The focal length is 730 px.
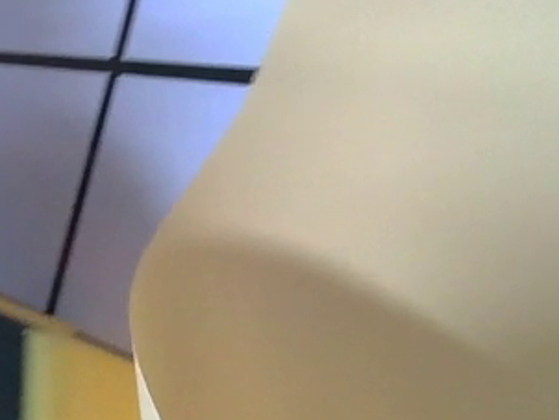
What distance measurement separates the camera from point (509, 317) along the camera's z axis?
0.121 meters

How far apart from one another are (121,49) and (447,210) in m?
0.096

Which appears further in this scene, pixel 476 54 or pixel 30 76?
pixel 30 76

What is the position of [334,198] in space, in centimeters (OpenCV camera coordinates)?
(1.0, -0.2, 14.2)

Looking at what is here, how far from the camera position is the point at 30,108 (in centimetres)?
20.0

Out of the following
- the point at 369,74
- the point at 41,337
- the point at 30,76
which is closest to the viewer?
the point at 41,337

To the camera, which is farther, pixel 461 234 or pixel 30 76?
pixel 30 76

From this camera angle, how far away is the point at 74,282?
177 mm

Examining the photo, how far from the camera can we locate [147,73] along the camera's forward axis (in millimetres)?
177

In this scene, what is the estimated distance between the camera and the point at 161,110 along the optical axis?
172 mm

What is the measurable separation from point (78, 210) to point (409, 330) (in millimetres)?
92

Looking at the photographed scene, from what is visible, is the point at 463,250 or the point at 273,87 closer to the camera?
the point at 463,250

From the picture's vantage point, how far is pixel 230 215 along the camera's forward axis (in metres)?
0.154

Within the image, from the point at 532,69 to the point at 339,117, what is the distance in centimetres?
3.5

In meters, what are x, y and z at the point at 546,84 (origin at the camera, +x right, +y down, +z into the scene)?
(0.042, -0.020, 0.125)

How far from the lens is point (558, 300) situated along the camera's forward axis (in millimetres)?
118

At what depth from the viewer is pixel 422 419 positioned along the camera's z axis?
12.4cm

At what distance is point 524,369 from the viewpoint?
0.387 feet

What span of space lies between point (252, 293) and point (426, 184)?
4.0 centimetres

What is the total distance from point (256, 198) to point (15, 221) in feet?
0.263

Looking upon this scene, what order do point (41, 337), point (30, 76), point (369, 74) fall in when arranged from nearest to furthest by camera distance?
point (41, 337) → point (369, 74) → point (30, 76)

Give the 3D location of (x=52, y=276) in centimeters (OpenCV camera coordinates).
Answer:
(-5.8, 1.7, 18.2)
